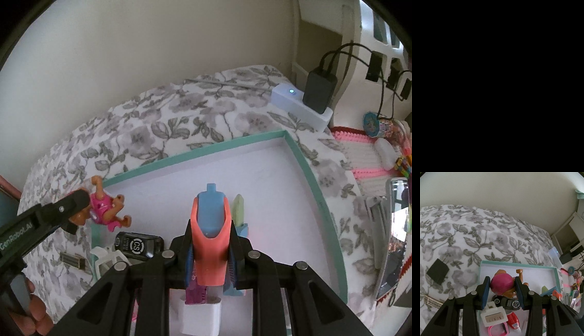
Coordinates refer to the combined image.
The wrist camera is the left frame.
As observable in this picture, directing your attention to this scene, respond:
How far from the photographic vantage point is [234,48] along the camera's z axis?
316 millimetres

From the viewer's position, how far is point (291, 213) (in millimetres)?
166

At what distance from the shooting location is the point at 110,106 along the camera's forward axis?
398mm

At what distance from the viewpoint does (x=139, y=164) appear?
0.245 metres

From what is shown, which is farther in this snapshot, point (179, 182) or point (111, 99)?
point (111, 99)

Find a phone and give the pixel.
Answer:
[391,232]

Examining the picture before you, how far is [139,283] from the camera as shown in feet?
0.201

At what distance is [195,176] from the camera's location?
21.1cm

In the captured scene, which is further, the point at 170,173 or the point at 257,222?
the point at 170,173

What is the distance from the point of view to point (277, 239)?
156 millimetres

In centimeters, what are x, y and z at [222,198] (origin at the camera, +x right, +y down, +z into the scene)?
(0.9, 1.1, 10.4)

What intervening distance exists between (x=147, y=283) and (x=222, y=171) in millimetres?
169

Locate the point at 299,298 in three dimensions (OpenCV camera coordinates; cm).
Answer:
(3.9, 4.9, 4.6)

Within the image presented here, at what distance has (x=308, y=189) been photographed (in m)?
0.167

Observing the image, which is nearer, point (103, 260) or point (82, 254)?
point (103, 260)

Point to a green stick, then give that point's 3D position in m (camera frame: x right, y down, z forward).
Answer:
[238, 210], at (0.028, 0.026, 0.148)

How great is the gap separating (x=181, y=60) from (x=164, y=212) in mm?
396

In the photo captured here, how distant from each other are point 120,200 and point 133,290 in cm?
10.5

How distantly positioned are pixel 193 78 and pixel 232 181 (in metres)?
0.316
